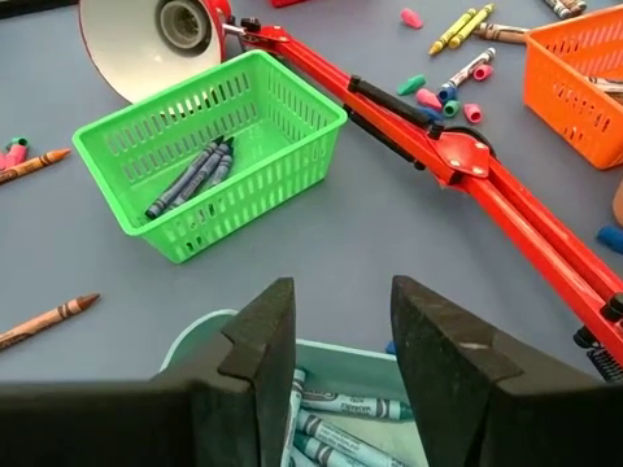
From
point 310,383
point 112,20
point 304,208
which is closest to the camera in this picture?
point 310,383

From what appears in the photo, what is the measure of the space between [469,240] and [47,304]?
10.80 inches

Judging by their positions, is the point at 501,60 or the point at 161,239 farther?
the point at 501,60

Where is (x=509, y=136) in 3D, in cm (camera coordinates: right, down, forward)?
(15.3, -7.5, 32.9)

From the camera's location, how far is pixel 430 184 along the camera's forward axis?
0.305m

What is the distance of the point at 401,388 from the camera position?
0.205m

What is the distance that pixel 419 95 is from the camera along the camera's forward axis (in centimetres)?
35.5

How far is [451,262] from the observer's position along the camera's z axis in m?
0.266

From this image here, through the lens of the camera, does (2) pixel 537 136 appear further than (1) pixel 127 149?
Yes

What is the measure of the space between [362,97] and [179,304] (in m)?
0.196

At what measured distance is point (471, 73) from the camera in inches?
14.79

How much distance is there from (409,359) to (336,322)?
15.7 centimetres

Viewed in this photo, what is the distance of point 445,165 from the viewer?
263mm

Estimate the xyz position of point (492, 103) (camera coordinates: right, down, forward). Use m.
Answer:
(0.150, -0.108, 0.353)

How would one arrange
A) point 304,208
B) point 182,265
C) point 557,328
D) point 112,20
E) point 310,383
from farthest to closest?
point 112,20
point 304,208
point 182,265
point 557,328
point 310,383

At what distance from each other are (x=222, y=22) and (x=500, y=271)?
0.293 m

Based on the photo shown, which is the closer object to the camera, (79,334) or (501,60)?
(79,334)

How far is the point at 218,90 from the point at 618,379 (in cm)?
29.7

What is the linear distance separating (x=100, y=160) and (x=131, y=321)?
11.2 centimetres

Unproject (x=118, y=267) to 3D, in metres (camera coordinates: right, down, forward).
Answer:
(-0.129, 0.023, 0.278)

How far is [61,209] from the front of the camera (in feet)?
1.028

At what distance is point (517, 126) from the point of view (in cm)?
33.5

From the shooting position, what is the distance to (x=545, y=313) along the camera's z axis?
24.2 centimetres
